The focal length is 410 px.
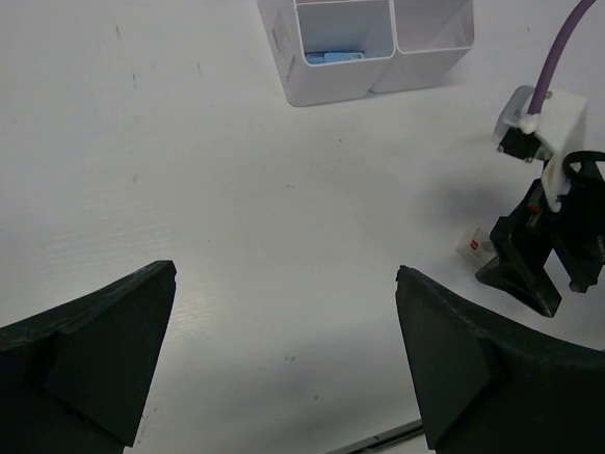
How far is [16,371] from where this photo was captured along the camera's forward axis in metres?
0.068

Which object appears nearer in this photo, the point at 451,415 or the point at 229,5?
the point at 451,415

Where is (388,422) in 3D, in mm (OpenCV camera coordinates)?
(76, 173, 360)

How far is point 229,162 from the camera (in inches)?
15.35

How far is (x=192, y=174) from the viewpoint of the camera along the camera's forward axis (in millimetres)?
379

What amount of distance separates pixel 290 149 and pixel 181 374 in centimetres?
23.0

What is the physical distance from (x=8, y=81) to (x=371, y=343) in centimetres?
40.5

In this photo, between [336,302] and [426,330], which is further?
[336,302]

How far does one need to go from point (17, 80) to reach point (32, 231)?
0.143 meters

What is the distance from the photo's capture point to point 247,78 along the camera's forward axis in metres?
0.419

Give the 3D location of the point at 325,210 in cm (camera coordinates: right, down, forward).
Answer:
(2.3, -1.6, 40.0)

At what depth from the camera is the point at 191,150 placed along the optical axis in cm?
38.5

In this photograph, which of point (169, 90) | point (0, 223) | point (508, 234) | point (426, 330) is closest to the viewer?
point (426, 330)

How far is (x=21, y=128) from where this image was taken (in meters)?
0.353

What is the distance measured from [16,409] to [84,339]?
0.86 inches

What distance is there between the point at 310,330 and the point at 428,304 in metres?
0.267

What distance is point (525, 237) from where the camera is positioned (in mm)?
296

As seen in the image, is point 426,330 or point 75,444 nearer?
point 75,444

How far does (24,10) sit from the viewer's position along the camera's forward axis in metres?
0.382

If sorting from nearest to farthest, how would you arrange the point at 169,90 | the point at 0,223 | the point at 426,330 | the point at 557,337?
the point at 426,330 → the point at 0,223 → the point at 169,90 → the point at 557,337

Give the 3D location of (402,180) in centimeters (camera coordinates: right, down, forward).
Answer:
(10.5, -4.9, 43.0)

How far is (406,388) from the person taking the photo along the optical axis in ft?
1.222

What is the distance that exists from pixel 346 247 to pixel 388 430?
0.167m
